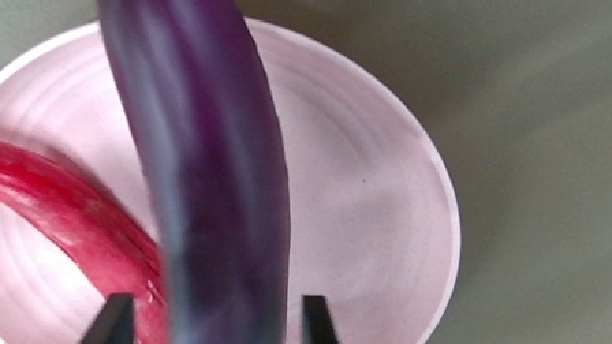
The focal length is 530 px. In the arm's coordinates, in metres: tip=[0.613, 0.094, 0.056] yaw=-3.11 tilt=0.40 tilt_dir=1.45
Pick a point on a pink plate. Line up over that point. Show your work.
Pink plate: pixel (355, 199)
Where the gripper would land: (216, 322)
Error right in the picture: about 0.048 m
Error up in the picture: about 0.007 m
Picture right, in the arm's axes = (cos(yaw), sin(yaw)) = (cos(-3.11), sin(-3.11)) = (-1.000, -0.032)
Picture up, in the arm's axes = (-sin(yaw), cos(yaw)) = (0.032, -1.000)
Move = error right * picture right + error up * picture up = 0.048 * (-1.000, -0.032) + 0.007 * (0.032, -1.000) = (-0.048, -0.009) m
Target = tip + move = (0.613, 0.094) + (-0.048, -0.009) = (0.565, 0.085) m
Distance to move = sqrt((-0.048)^2 + (-0.009)^2) = 0.049 m
Lined up before moving (within 0.02 m)? 0.049 >= 0.02, so no
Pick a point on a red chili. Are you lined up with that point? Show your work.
Red chili: pixel (41, 190)
Where the gripper would land: (216, 322)
Error right in the picture: about -0.066 m
Error up in the picture: about 0.022 m
Picture right, in the arm's axes = (cos(yaw), sin(yaw)) = (cos(-3.11), sin(-3.11)) = (-1.000, -0.032)
Picture up, in the arm's axes = (-sin(yaw), cos(yaw)) = (0.032, -1.000)
Move = error right * picture right + error up * picture up = -0.066 * (-1.000, -0.032) + 0.022 * (0.032, -1.000) = (0.067, -0.020) m
Target = tip + move = (0.613, 0.094) + (0.067, -0.020) = (0.680, 0.074) m
Distance to move = sqrt(0.067^2 + (-0.020)^2) = 0.070 m
Lined up (within 0.02 m)? 0.070 >= 0.02, so no
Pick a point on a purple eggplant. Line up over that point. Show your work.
Purple eggplant: pixel (197, 199)
Where the gripper would land: (216, 322)
Error right in the picture: about 0.000 m
Error up in the picture: about 0.058 m
Picture right, in the arm's axes = (cos(yaw), sin(yaw)) = (cos(-3.11), sin(-3.11)) = (-1.000, -0.032)
Picture up, in the arm's axes = (-sin(yaw), cos(yaw)) = (0.032, -1.000)
Move = error right * picture right + error up * picture up = 0.000 * (-1.000, -0.032) + 0.058 * (0.032, -1.000) = (0.002, -0.058) m
Target = tip + move = (0.613, 0.094) + (0.002, -0.058) = (0.615, 0.036) m
Distance to move = sqrt(0.002^2 + (-0.058)^2) = 0.058 m
Lined up before moving (within 0.02 m)? 0.058 >= 0.02, so no
